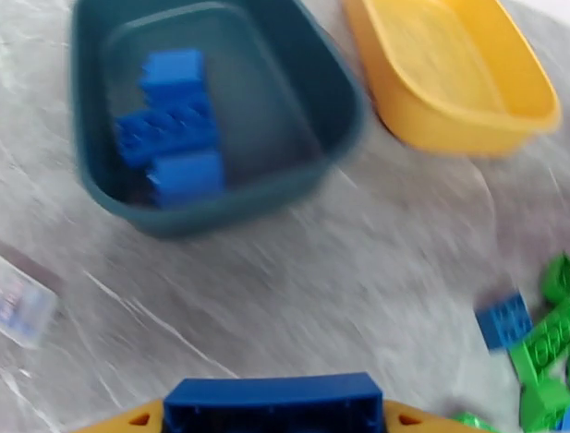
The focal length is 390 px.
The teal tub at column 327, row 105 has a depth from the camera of 24.6 centimeters.
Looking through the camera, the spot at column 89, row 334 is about 20.5 centimeters away.
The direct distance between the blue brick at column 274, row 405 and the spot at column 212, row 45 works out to 29.8 centimeters.
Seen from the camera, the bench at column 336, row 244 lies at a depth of 24.6 centimeters.
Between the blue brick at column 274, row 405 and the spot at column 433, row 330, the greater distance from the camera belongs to the spot at column 433, row 330.
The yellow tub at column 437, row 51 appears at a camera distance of 33.3 centimeters.
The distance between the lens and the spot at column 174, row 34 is 30.3 centimeters.
